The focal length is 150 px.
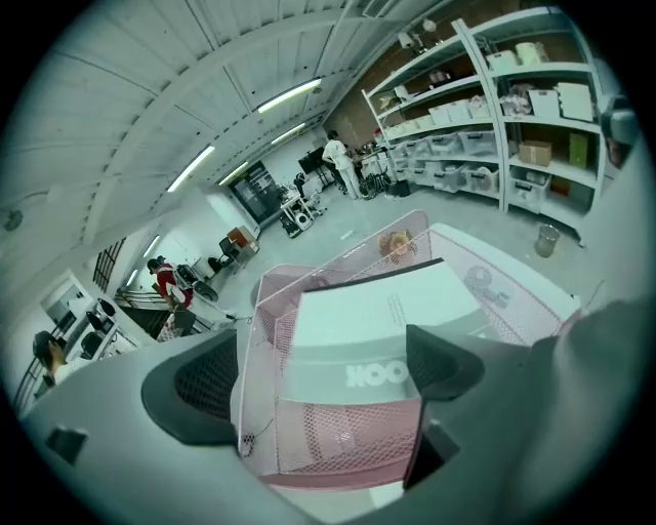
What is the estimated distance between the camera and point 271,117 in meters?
3.00

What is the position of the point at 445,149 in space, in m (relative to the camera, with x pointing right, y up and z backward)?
(1.509, 1.375, -1.428)

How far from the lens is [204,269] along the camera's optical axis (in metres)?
4.26

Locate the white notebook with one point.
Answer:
(374,303)

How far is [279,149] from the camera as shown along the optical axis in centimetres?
525.7

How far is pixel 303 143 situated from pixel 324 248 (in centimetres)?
541.3

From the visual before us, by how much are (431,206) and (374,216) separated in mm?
907

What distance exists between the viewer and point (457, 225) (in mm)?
1435

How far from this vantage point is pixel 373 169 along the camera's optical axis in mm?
3253

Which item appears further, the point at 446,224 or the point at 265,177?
the point at 265,177

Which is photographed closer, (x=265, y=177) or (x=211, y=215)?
(x=211, y=215)

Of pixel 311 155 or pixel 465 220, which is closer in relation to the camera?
pixel 465 220

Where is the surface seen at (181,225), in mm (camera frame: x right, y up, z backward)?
(-4290, 981, -3600)

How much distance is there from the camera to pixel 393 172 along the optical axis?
2.89 m

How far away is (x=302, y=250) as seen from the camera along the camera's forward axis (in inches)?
117.31

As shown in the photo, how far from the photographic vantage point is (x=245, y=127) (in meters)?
2.74

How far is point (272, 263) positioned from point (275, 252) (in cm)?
44.8

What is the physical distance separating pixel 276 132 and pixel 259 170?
1742mm
